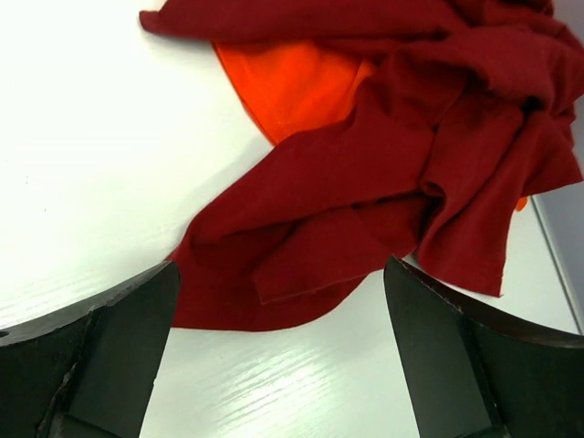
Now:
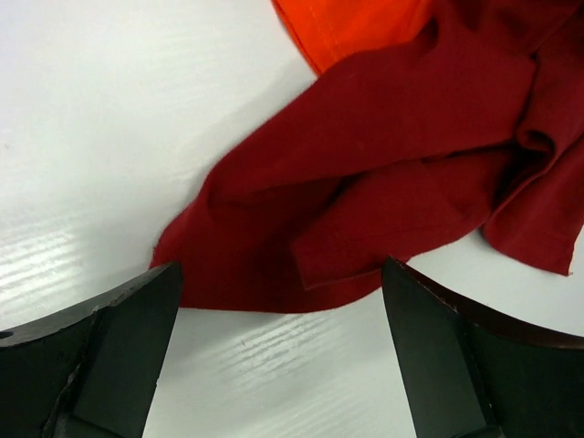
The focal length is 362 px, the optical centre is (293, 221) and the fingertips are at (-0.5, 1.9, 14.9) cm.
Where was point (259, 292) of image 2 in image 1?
[234, 314]
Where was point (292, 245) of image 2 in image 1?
[253, 272]
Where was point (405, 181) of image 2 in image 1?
[338, 222]
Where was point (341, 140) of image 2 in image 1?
[285, 195]
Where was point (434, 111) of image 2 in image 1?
[353, 172]
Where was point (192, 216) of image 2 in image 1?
[178, 255]
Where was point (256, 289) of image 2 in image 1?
[231, 312]
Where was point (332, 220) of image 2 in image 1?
[281, 254]
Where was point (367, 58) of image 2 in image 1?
[304, 136]
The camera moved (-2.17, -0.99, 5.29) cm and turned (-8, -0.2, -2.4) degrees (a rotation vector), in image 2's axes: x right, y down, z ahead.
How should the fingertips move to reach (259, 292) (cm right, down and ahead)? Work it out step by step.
In image 1: (234, 314)
Lens distortion: small
Corrected for the turn = (234, 314) rotated by (8, 0.2, 2.4) degrees = (234, 259)
Shift in y = 259 - 292 = -33 px
Pixels from centre = 259 - 221 = 38 px
Depth = (focal length * move down - pixels from centre * move ahead) / shift = (362 * (-0.99) - 38 * 5.29) / (-33) = (-358.38 - 201.02) / (-33) = -559.4 / (-33) = 17.0 cm
Right of the camera = (x - centre x) * depth / focal length = (259 - 293) * 17.0 / 362 = -1.6 cm
Down from the camera = (y - centre y) * depth / focal length = (292 - 221) * 17.0 / 362 = 3.3 cm
Offset = (right, down, depth) - fingertips = (-1.6, 3.3, 17.0) - (-0.5, 1.9, 14.9) = (-1.1, 1.4, 2.1) cm
Between the fingers? no
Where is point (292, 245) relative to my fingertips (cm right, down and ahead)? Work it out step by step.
In image 1: (253, 272)
Lens distortion: small
Corrected for the turn = (253, 272) rotated by (8, 0.2, 2.4) degrees = (254, 219)
Shift in x = 254 - 292 = -38 px
Pixels from centre = 254 - 293 = -39 px
Depth = (focal length * move right - pixels from centre * move ahead) / shift = (362 * (-2.17) - (-39) * 5.29) / (-38) = (-785.54 - (-206.31)) / (-38) = -579.23 / (-38) = 15.2 cm
Right of the camera = (x - centre x) * depth / focal length = (292 - 293) * 15.2 / 362 = 0.0 cm
Down from the camera = (y - centre y) * depth / focal length = (245 - 221) * 15.2 / 362 = 1.0 cm
Offset = (right, down, depth) - fingertips = (0.0, 1.0, 15.2) - (-0.5, 1.9, 14.9) = (0.5, -0.9, 0.3) cm
Between the fingers? maybe
